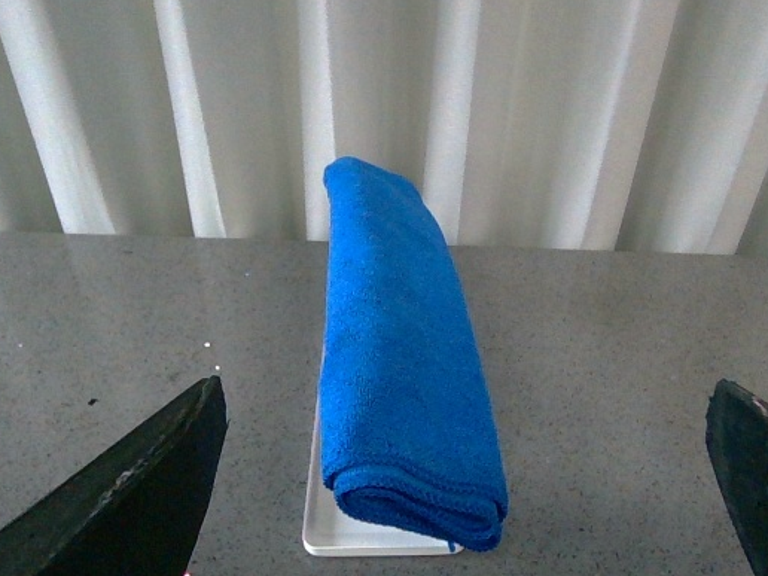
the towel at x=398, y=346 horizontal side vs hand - Left.
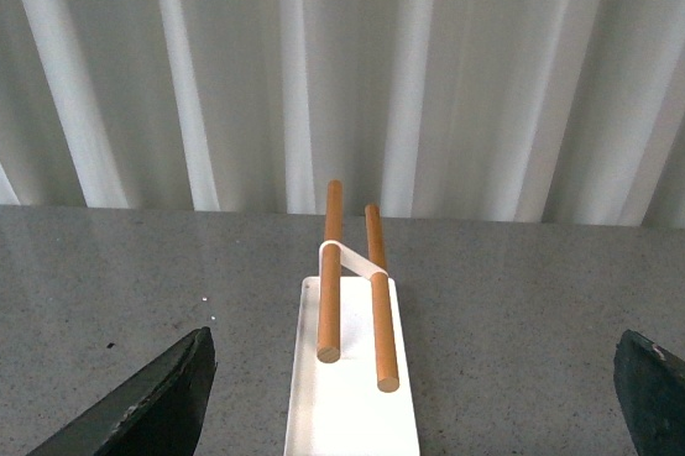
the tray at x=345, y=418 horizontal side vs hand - Left.
